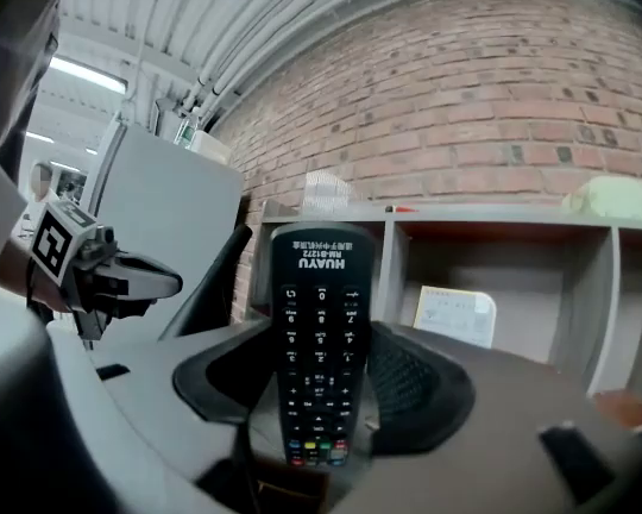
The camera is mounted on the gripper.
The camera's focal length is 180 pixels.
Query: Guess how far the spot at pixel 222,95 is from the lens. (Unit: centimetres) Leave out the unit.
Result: 113.9
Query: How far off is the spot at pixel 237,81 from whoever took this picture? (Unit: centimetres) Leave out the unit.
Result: 98.4
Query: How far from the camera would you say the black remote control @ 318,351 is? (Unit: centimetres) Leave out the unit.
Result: 9.1
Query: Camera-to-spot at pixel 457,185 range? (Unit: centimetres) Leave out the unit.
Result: 29.4
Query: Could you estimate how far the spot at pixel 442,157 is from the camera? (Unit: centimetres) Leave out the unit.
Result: 31.0
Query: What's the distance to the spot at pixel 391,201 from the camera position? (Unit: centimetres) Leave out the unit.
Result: 38.1
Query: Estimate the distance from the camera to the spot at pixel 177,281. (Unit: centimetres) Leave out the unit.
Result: 19.1
